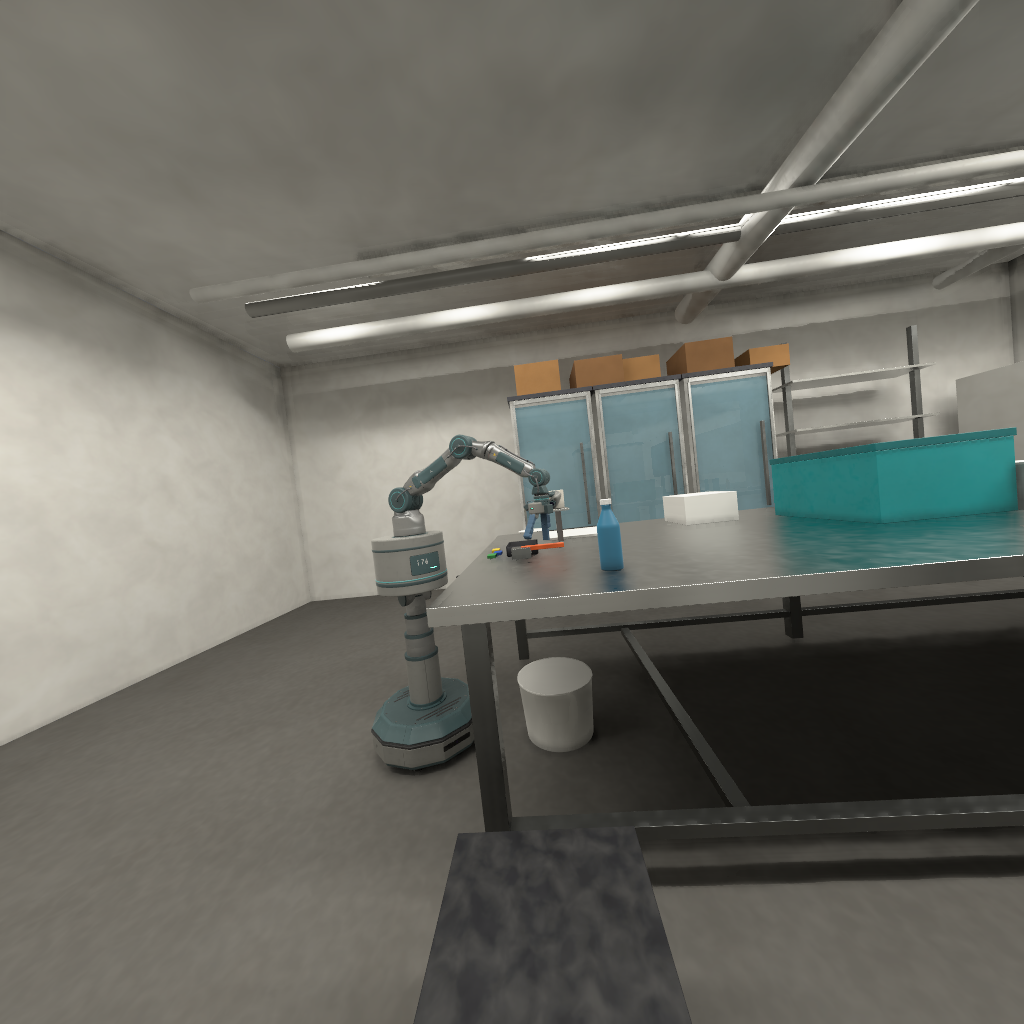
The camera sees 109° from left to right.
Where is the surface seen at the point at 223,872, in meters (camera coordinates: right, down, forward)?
(-0.982, 1.227, 1.227)

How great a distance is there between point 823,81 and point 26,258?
5313 mm

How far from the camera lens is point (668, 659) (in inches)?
92.53

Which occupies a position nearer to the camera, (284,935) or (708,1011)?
(708,1011)

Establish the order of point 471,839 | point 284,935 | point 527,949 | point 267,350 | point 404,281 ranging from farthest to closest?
point 267,350, point 404,281, point 284,935, point 471,839, point 527,949

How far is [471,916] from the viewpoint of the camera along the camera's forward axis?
2.059 ft

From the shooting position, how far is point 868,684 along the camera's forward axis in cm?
185.7

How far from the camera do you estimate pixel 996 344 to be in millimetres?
4441

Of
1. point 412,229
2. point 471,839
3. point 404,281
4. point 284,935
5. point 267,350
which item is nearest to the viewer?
point 471,839

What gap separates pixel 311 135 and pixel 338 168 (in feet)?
0.72

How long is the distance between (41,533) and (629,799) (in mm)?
3956

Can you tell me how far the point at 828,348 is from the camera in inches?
180.23

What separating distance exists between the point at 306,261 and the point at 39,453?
238.0 centimetres

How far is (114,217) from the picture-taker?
8.037ft

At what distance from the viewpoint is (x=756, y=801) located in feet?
4.17

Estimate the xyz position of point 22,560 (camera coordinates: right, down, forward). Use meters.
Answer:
(-3.228, 0.320, 2.379)

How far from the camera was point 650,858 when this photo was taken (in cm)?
111.7

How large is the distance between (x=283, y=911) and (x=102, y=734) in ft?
7.03

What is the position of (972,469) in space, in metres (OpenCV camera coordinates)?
(1.728, -0.159, 1.354)

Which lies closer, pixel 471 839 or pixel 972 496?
pixel 471 839

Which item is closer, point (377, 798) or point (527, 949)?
point (527, 949)

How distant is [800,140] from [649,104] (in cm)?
102.2

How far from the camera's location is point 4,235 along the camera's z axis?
2.46 meters
